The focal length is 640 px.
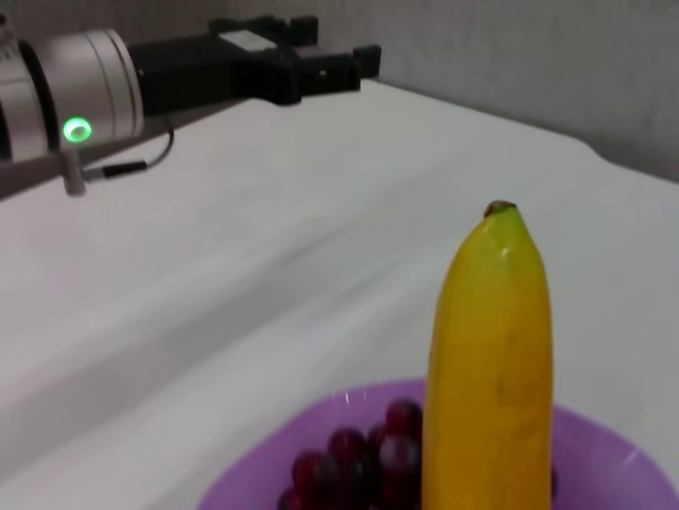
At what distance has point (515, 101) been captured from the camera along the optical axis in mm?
711

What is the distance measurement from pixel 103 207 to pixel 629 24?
1.689ft

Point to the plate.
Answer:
(265, 479)

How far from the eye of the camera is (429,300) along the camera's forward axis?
1.567ft

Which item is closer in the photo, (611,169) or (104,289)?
(104,289)

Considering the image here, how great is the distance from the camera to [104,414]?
0.41 meters

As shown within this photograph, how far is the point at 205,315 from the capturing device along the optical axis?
478 millimetres

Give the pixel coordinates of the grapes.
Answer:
[362, 457]

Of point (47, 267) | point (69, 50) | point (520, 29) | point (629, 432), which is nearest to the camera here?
point (69, 50)

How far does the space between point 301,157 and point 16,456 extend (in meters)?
0.39

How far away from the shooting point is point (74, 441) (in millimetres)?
392

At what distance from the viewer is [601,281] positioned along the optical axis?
48.8 cm

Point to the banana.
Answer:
[493,351]

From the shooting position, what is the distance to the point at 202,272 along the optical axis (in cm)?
51.9

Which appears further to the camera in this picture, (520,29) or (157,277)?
(520,29)

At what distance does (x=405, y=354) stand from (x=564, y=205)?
23.1 centimetres

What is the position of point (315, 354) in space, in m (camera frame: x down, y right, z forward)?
(0.067, -0.021, 0.437)

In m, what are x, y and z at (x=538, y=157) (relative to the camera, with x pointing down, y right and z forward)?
(-0.097, 0.188, 0.635)

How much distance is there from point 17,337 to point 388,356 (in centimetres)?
27.0

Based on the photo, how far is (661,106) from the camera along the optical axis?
60.8 cm
